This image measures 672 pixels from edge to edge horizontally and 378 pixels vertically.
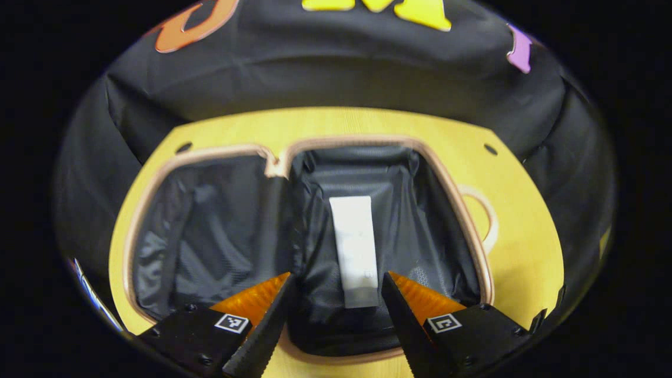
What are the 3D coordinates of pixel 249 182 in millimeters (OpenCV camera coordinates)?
(-112, -11, 225)

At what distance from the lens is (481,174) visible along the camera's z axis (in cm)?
32.9

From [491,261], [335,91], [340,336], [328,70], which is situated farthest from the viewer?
[335,91]

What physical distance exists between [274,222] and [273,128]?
29.9 centimetres

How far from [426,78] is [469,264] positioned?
47.7 cm

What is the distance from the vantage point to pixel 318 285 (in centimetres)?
17.8

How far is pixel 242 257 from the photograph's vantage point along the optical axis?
164 millimetres

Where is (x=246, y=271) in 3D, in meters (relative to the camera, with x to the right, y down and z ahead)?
(-0.089, 0.090, 0.155)

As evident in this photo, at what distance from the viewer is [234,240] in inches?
6.88

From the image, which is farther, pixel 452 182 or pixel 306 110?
pixel 306 110

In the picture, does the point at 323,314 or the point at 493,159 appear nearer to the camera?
the point at 323,314

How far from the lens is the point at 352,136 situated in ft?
0.898

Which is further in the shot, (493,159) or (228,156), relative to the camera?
(493,159)

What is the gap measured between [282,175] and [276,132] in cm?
22.0

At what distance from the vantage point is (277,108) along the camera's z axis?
44.0cm

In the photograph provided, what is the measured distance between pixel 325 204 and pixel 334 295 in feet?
0.432

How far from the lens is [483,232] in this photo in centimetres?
23.8

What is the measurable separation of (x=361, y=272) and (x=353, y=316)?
0.058 metres

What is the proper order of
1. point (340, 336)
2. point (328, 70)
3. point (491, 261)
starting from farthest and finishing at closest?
point (328, 70), point (491, 261), point (340, 336)

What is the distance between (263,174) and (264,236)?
10.4 cm

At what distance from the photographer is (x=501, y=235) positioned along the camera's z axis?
23.1 cm

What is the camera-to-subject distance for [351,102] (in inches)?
17.50

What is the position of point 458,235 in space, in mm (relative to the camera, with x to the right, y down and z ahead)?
(146, 60, 183)
